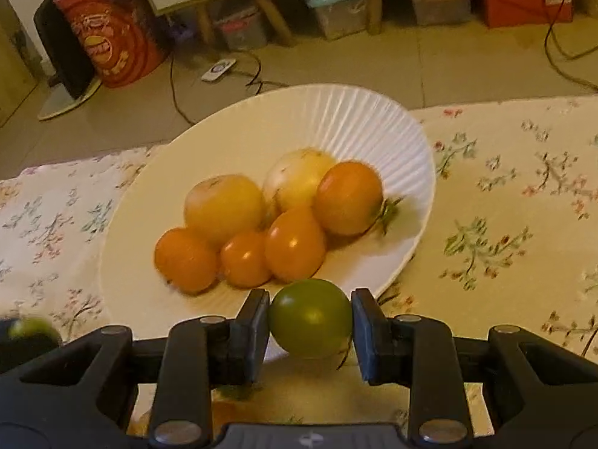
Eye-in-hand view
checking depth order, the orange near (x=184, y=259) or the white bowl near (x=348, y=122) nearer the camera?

orange

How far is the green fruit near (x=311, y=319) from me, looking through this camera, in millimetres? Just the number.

128

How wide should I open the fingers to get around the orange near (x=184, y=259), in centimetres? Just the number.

3.9

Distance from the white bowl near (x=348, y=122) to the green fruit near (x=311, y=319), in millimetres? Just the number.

182

